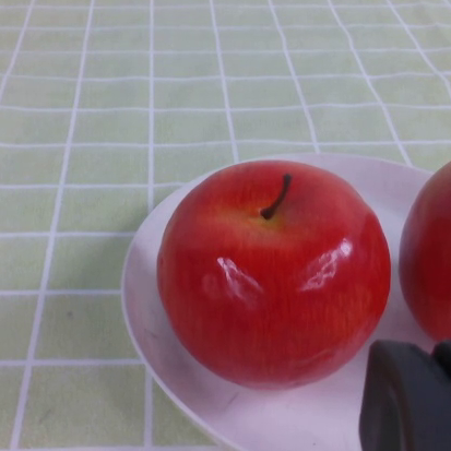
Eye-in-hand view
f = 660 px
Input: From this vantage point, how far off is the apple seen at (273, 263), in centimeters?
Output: 20.7 cm or so.
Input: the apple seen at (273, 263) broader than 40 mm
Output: yes
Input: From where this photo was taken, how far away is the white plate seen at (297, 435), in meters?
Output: 0.239 m, roughly.
